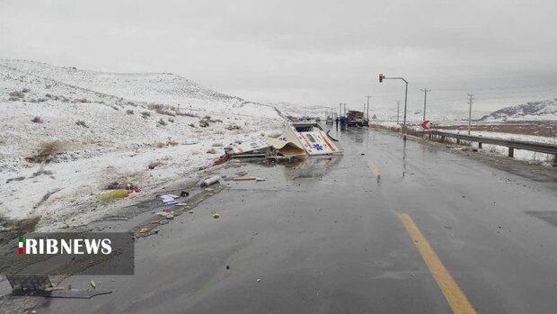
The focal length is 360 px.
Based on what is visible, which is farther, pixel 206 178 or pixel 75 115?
pixel 75 115

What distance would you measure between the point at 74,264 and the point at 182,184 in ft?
17.8

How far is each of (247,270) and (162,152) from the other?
15.1 m

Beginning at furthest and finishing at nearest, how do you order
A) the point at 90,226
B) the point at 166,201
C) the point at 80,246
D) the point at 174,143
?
the point at 174,143 > the point at 166,201 > the point at 90,226 > the point at 80,246

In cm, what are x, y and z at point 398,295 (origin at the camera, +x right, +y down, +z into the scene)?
(116, 133, 344)

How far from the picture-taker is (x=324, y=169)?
12.0m

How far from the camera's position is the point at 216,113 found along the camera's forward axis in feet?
207

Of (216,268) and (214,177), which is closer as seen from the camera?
(216,268)

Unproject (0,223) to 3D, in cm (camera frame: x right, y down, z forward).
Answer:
(-554, 132, 711)

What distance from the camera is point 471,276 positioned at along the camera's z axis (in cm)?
381

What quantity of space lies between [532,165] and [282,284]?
1377 centimetres

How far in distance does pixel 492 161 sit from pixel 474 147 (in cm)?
946

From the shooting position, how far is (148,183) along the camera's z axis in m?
10.9

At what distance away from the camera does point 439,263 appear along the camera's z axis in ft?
13.7

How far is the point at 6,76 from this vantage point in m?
41.5

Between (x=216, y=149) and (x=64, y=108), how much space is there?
13856 mm

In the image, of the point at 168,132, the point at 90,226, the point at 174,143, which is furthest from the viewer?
the point at 168,132

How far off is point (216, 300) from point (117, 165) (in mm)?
11763

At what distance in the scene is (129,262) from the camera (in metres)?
4.51

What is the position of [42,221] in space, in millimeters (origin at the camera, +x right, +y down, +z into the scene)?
(-4591, 1259, 6953)

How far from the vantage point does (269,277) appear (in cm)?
391

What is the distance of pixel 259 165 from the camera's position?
44.0 ft

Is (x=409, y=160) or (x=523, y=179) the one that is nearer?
(x=523, y=179)
